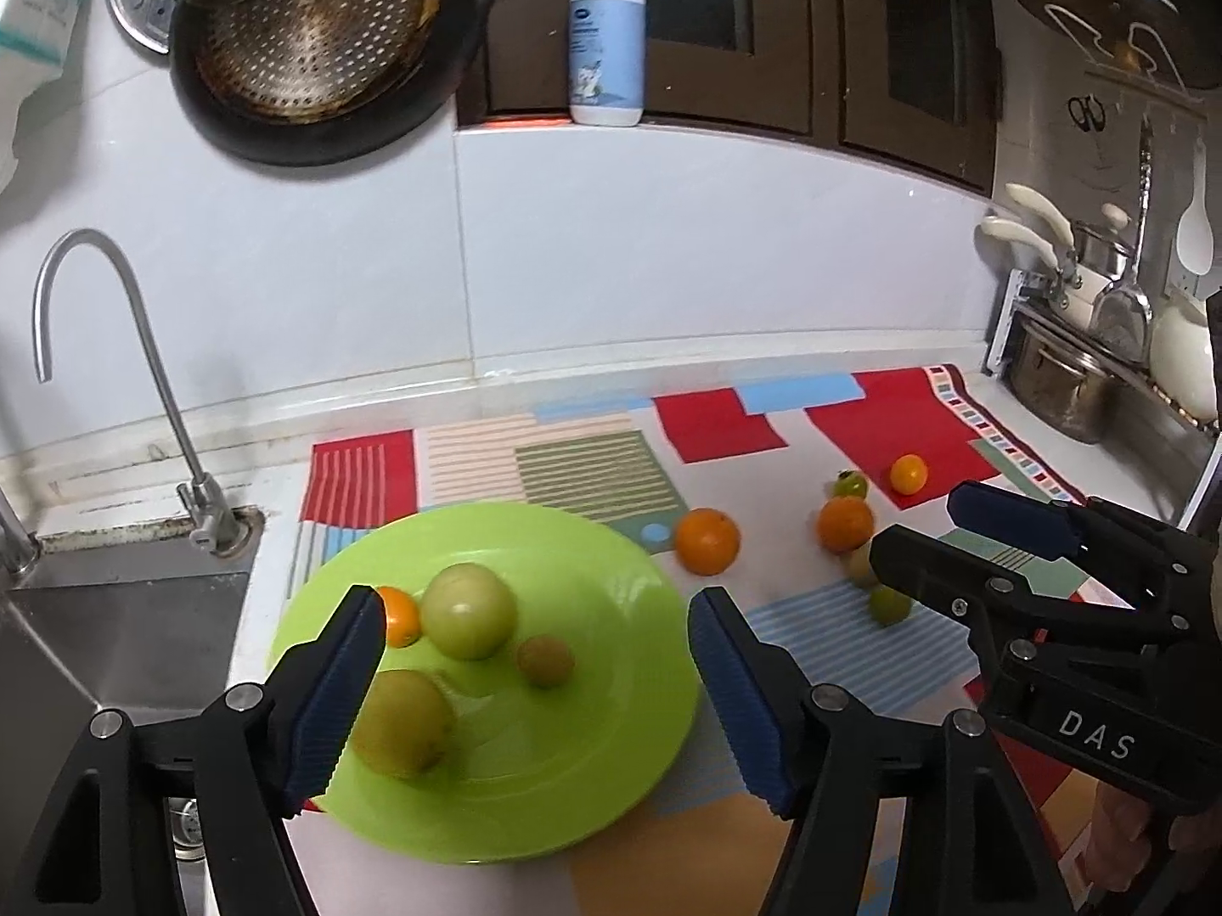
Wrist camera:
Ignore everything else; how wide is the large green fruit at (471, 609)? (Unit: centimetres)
~4.8 cm.

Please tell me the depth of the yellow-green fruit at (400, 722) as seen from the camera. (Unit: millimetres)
~183 mm.

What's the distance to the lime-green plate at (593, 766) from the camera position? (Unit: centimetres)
~19.7 cm.

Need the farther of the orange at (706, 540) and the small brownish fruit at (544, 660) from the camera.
The orange.

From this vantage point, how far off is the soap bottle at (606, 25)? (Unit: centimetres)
~28.9 cm.

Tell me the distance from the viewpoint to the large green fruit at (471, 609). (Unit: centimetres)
~23.9 cm.

